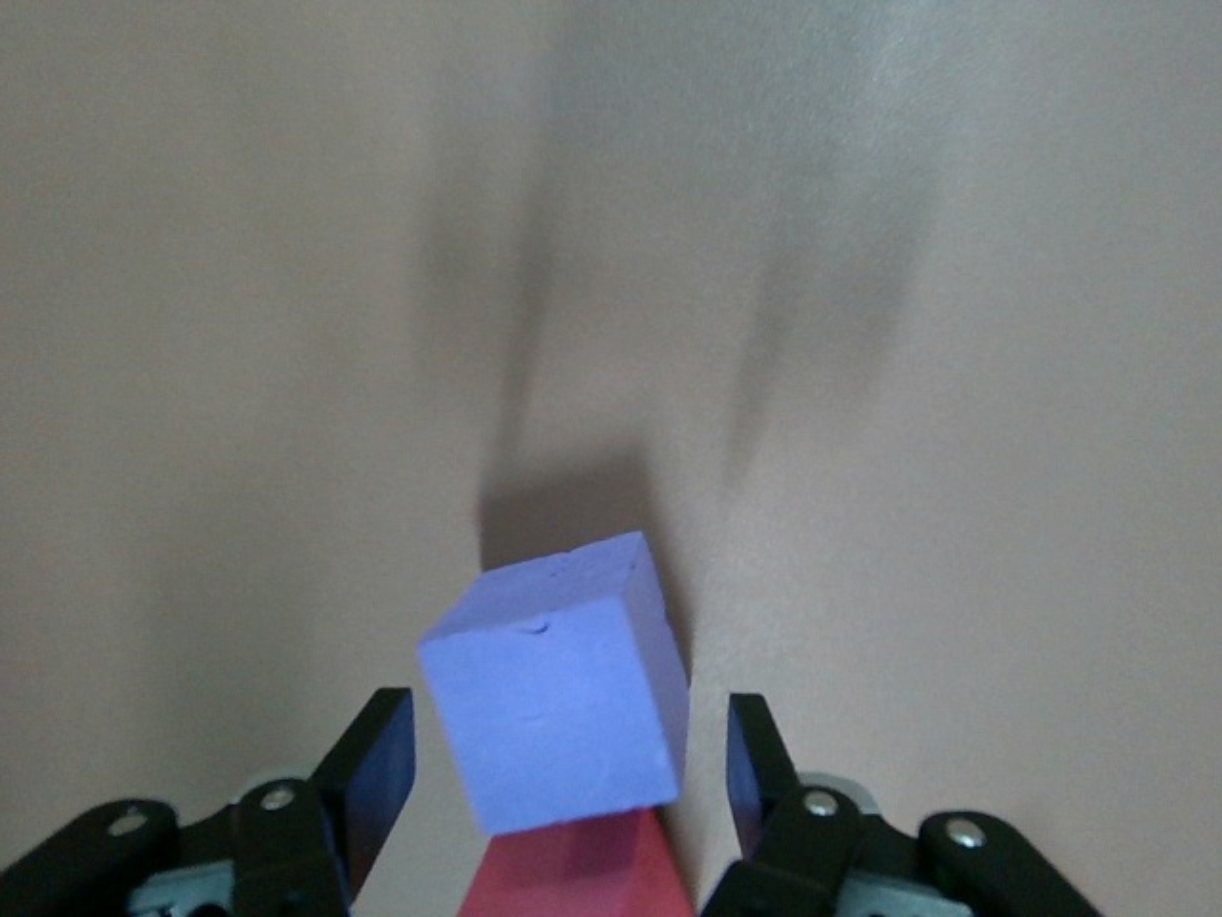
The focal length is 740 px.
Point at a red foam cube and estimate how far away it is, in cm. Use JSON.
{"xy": [573, 870], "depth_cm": 23.6}
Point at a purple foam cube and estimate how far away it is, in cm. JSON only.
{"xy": [558, 696], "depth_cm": 19.2}
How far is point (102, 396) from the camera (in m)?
0.26
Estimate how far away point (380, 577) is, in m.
0.26
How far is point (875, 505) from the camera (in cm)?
23.1
